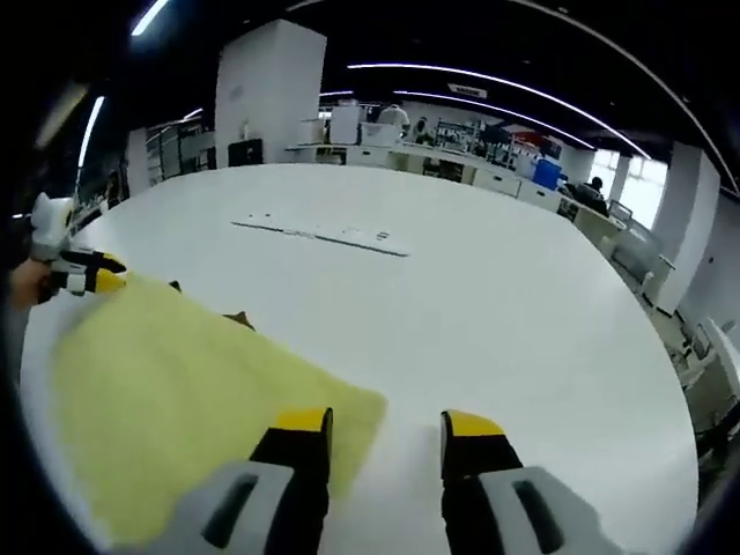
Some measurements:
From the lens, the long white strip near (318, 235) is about 0.303 metres away.
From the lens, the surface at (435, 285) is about 0.238 metres away.
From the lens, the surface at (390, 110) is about 3.274 metres away.
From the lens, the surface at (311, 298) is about 0.206 metres away.
